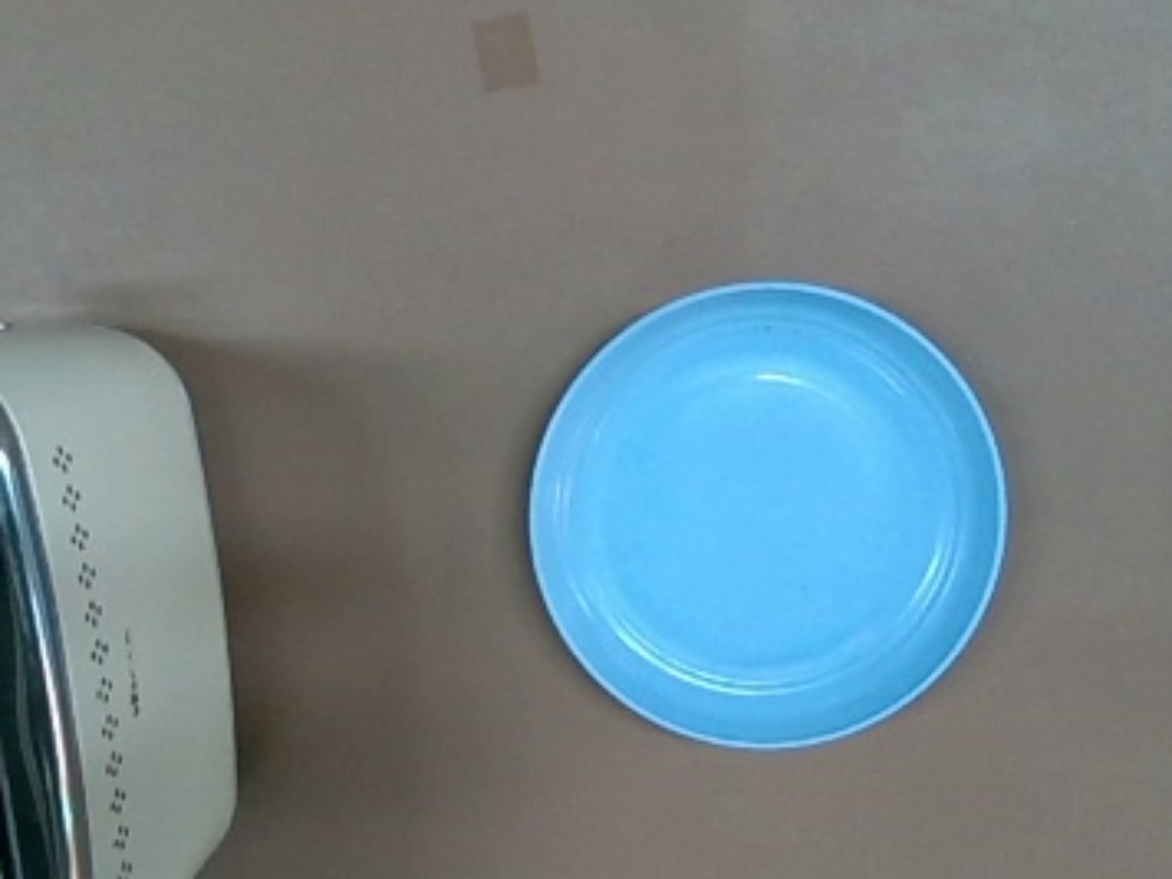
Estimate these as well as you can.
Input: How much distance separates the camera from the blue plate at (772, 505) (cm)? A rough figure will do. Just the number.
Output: 55
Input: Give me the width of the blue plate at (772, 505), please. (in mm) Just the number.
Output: 200
